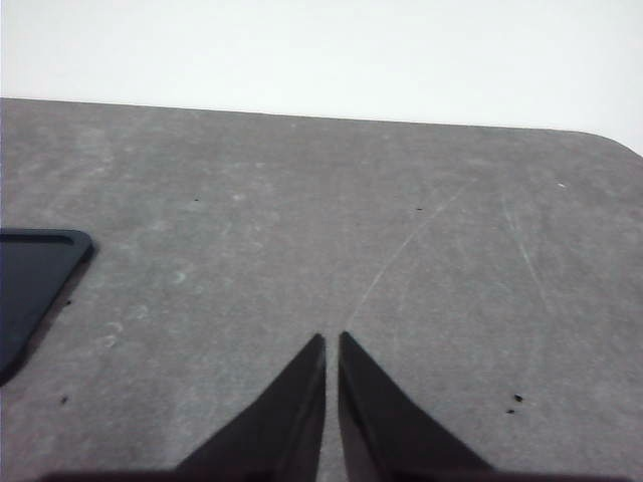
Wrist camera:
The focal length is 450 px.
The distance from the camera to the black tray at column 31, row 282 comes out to 31.9 centimeters.
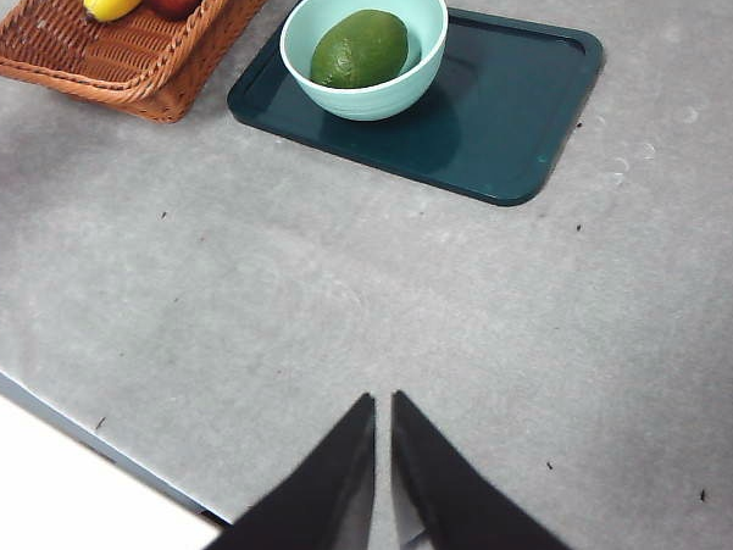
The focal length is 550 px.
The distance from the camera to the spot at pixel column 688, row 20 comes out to 41.4 centimeters.
